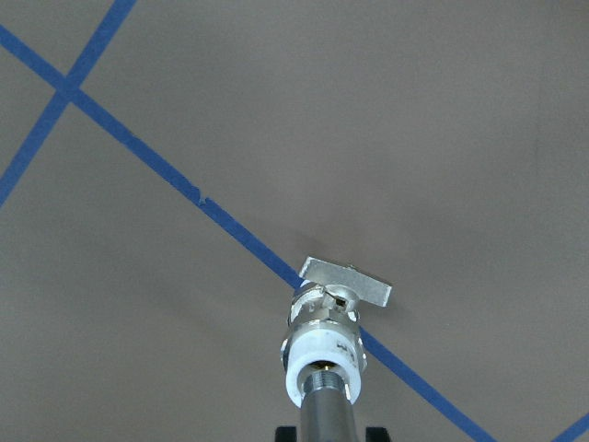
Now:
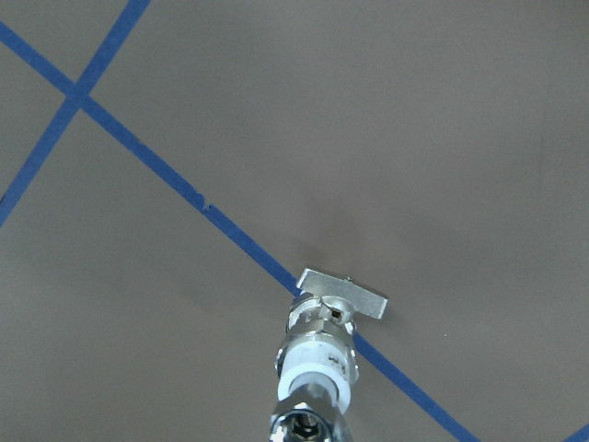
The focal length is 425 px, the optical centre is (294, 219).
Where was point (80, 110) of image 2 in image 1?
[71, 103]
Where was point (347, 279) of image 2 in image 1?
[350, 267]
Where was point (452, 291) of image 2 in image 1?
[453, 279]
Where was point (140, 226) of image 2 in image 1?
[134, 223]
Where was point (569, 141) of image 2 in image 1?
[564, 124]
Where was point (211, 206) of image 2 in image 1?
[207, 199]
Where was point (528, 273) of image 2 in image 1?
[529, 259]
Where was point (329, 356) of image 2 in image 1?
[338, 344]
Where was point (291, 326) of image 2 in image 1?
[293, 318]
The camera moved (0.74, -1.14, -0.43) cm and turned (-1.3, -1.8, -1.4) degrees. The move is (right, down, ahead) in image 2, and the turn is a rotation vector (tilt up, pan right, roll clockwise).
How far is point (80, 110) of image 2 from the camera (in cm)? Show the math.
In image 1: (71, 103)
Lens distortion: small
Without the rotation = (71, 103) rotated by (1.3, 1.8, 1.4) degrees = (89, 89)
Parallax in y = 89 - 110 = -21 px
Pixels from centre = 89 - 219 = -130 px
Depth = (focal length * move down - pixels from centre * move ahead) / parallax = (425 * (-1.14) - (-130) * (-0.43)) / (-21) = (-484.5 - 55.9) / (-21) = -540.4 / (-21) = 25.7 cm
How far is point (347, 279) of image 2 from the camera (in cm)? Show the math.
In image 1: (350, 267)
Lens distortion: small
Without the rotation = (350, 267) rotated by (1.3, 1.8, 1.4) degrees = (362, 259)
Parallax in y = 259 - 279 = -20 px
Pixels from centre = 259 - 219 = 40 px
Depth = (focal length * move down - pixels from centre * move ahead) / parallax = (425 * (-1.14) - 40 * (-0.43)) / (-20) = (-484.5 - (-17.2)) / (-20) = -467.3 / (-20) = 23.4 cm
